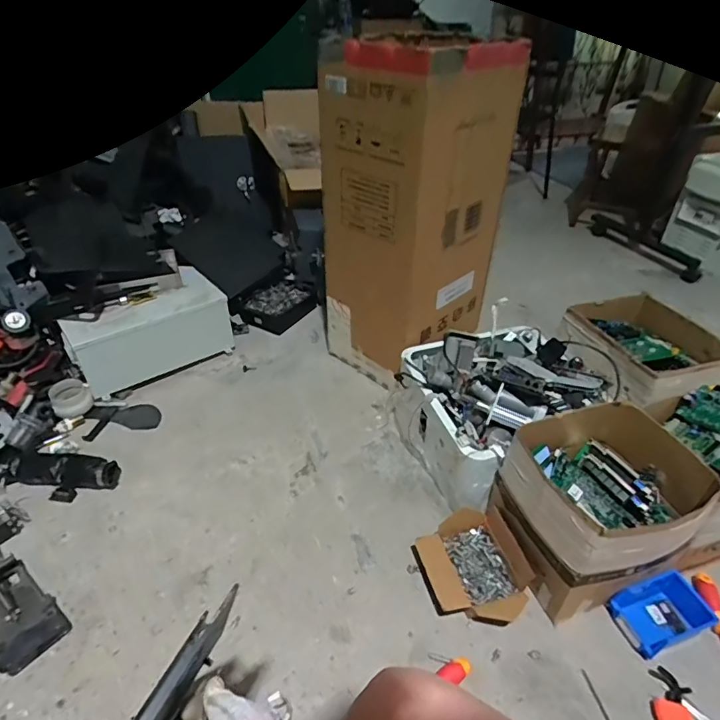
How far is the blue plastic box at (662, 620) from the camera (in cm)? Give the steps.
Opposite edges: (622, 632), (697, 592)
True span ≈ 15.6 cm
Span in pixels = √((697 − 622)² + (632 − 592)²) = 85 px
Focal length ≈ 490 px
Depth = focal length × true span / span in pixels = 490 × 15.6 / 85 = 89.9 cm
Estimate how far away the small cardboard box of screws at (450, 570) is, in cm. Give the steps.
Opposite edges: (446, 517), (506, 625)
True span ≈ 23.6 cm
Span in pixels = √((506 − 446)² + (625 − 517)²) = 124 px
Depth = focal length × true span / span in pixels = 490 × 23.6 / 124 = 93.3 cm
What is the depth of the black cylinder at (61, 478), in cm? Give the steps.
Opposite edges: (0, 471), (119, 482)
True span ≈ 27.8 cm
Span in pixels = √((119 − 0)² + (482 − 471)²) = 120 px
Depth = focal length × true span / span in pixels = 490 × 27.8 / 120 = 113.5 cm
